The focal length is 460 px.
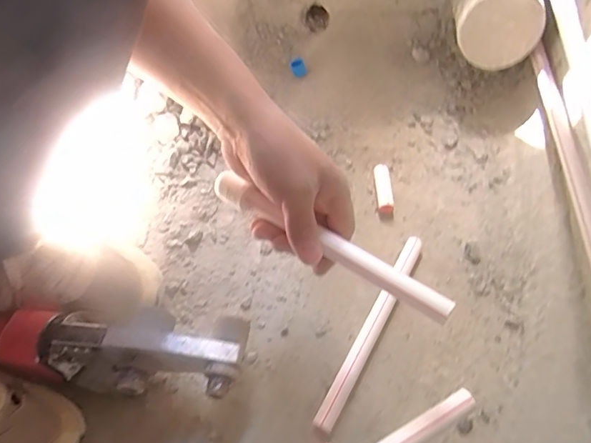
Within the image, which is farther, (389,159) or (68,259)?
(389,159)

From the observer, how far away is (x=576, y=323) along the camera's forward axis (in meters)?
0.470

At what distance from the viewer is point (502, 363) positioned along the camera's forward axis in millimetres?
484

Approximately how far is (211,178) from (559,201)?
452mm

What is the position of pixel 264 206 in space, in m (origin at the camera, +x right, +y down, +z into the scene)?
(-0.028, -0.013, 0.413)

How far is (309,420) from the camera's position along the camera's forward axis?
1.502 ft

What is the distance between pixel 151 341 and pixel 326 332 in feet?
0.624

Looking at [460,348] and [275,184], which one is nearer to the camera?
[275,184]

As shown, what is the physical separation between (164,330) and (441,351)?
0.293 meters

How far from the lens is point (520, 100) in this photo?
0.664 m

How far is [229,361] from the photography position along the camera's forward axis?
414mm

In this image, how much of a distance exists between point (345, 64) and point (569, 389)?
1.858 feet

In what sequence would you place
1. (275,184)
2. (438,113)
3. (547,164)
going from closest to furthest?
(275,184) → (547,164) → (438,113)

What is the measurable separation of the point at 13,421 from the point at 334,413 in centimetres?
28.6

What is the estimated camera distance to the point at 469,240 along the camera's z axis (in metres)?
0.567

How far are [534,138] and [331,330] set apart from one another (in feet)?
1.271

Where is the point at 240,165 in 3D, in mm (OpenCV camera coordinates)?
(-44, -45, 375)

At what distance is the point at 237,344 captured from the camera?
423mm

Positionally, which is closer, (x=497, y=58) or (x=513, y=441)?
(x=513, y=441)

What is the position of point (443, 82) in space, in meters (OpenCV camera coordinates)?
(0.236, -0.222, 0.715)

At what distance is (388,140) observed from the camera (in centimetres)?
66.6

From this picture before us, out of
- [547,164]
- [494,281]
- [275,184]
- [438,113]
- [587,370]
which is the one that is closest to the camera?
[275,184]

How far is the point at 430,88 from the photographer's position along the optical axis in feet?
2.342
